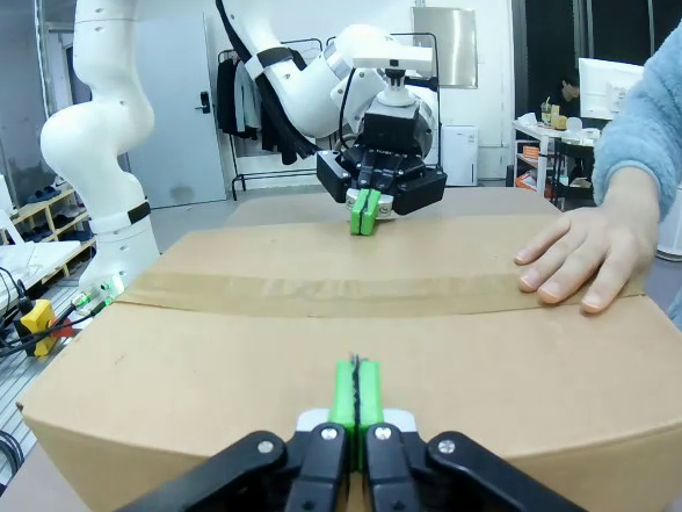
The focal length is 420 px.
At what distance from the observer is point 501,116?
345.9 centimetres

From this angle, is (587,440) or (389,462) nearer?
(389,462)

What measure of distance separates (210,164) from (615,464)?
3.378 metres

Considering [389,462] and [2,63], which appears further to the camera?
[2,63]

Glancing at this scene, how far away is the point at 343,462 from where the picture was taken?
8.8 centimetres

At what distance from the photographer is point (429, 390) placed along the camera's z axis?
0.153 meters

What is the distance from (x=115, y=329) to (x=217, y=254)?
0.358 feet

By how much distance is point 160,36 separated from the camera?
2.803 meters

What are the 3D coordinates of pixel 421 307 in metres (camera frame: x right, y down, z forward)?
(0.042, 0.026, 0.214)

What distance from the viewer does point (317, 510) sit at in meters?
0.074

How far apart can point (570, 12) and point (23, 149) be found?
443.4 centimetres

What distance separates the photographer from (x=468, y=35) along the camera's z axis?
3.207 metres

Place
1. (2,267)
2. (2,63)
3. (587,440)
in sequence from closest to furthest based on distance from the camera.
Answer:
(587,440) → (2,267) → (2,63)

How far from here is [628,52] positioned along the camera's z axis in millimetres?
3044

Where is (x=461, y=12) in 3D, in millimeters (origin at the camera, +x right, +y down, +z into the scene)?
(1047, -2096, 3129)

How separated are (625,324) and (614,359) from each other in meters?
0.036

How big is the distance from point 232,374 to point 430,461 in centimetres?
10.7

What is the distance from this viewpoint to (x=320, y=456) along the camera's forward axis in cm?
8.7

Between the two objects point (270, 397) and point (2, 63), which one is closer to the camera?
point (270, 397)

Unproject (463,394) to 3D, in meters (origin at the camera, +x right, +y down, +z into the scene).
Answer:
(0.046, 0.051, 0.148)

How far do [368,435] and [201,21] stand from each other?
11.214 feet

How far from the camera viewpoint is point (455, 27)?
3189mm

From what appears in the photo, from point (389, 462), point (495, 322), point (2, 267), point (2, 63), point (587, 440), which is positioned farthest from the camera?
point (2, 63)
